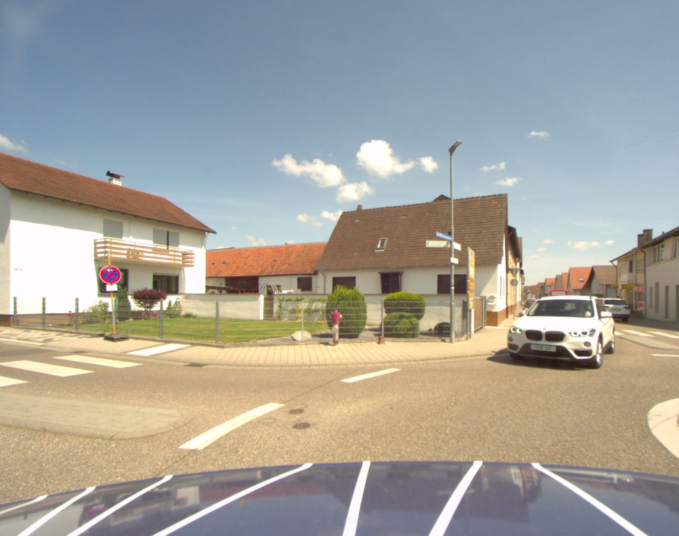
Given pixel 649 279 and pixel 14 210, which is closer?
pixel 14 210

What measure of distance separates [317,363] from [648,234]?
45.9 meters

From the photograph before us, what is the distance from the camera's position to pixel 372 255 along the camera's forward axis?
73.7ft

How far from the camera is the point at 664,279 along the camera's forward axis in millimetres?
26200

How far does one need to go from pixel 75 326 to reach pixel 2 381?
7389mm

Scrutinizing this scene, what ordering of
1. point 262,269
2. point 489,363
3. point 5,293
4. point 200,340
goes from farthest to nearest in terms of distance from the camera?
point 262,269
point 5,293
point 200,340
point 489,363

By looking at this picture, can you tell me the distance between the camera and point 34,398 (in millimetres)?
5677

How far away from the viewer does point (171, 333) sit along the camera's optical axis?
43.2 feet

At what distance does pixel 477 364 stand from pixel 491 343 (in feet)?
12.6

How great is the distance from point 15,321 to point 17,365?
32.5 ft

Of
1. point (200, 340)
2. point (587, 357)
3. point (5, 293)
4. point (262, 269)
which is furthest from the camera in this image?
point (262, 269)

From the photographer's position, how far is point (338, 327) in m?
10.9

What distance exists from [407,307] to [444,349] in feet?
9.98

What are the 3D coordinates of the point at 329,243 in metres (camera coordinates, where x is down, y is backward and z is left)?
(-2.03, -28.86, 0.74)

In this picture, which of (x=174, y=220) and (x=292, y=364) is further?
(x=174, y=220)

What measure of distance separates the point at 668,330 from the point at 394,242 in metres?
15.9

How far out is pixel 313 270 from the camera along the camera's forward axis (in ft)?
74.7

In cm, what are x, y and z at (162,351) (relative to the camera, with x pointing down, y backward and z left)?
(252, -1007, 519)

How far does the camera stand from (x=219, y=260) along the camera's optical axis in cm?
3390

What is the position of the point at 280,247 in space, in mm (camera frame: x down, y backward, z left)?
(-1853, -31316, 5292)

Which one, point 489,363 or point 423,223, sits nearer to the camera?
point 489,363

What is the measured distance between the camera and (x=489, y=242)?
722 inches

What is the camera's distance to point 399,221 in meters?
23.1
